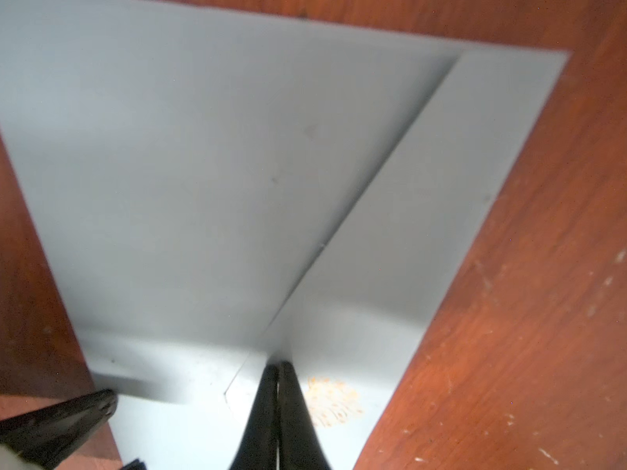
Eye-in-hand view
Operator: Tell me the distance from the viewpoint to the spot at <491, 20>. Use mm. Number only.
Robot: 51
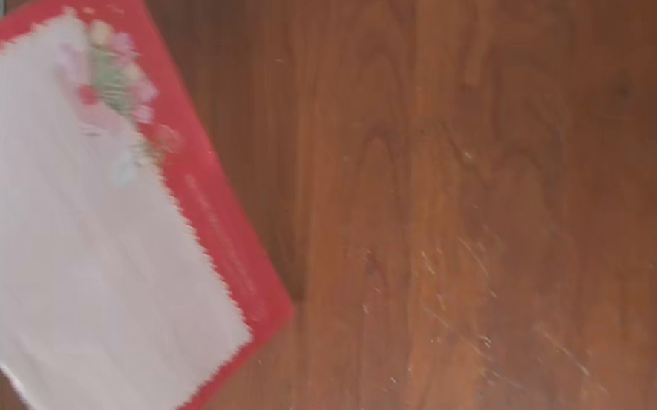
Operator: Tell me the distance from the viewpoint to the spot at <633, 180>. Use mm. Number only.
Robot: 192
